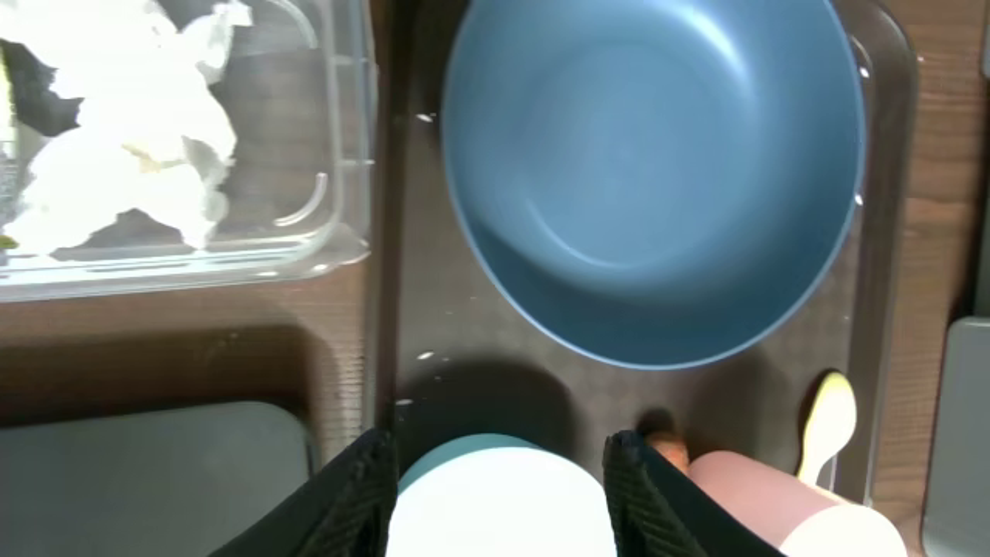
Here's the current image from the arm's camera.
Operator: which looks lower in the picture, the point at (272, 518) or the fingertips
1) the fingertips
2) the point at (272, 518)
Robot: 2) the point at (272, 518)
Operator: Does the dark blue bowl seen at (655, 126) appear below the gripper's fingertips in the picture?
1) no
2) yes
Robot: 1) no
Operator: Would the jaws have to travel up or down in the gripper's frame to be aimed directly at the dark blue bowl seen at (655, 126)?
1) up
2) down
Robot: 1) up
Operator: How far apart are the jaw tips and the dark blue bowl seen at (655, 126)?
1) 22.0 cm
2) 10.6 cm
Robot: 1) 22.0 cm
